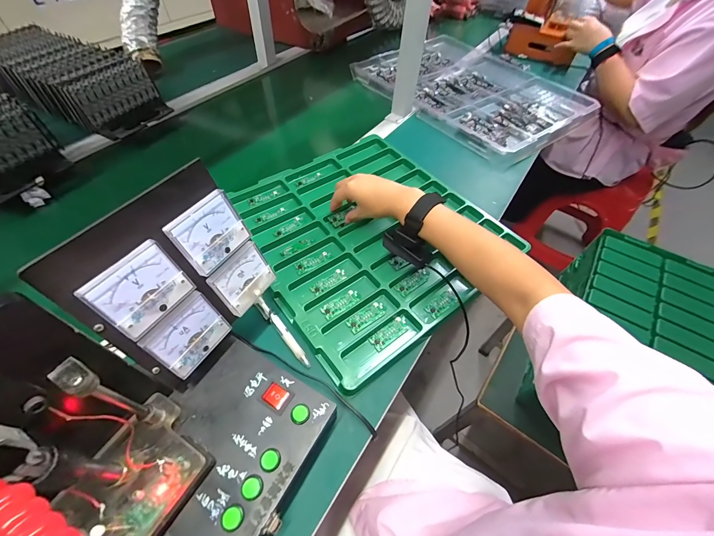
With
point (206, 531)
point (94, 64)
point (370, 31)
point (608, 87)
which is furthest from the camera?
point (370, 31)

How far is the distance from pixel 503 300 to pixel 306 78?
1.063 meters

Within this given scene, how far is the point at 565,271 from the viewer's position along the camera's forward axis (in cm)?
81.9

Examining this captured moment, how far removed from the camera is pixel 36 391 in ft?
0.633

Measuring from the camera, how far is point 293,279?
0.468 m

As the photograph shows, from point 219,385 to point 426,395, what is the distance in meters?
0.894

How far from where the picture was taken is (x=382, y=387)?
381 mm

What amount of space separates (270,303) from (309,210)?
182 mm

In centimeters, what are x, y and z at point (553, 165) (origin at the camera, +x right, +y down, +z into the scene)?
(67.0, -34.8, 106.6)

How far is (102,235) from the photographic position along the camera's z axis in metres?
0.235

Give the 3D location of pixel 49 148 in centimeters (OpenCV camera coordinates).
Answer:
(-55.9, -21.7, 57.1)

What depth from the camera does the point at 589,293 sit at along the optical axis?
61.8 centimetres

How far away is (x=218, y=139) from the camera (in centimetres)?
91.1

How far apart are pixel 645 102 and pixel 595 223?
663 mm

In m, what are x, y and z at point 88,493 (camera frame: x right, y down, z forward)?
(-0.197, 0.166, 0.230)

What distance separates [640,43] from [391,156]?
0.850 meters

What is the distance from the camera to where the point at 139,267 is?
0.255 metres

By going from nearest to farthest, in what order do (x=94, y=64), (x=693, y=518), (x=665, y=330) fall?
(x=693, y=518) → (x=665, y=330) → (x=94, y=64)

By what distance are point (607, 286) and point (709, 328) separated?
16.6 cm

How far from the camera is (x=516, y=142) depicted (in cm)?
70.7

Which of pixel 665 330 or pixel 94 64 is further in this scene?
pixel 94 64

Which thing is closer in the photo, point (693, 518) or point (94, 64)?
point (693, 518)

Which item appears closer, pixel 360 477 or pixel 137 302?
pixel 137 302
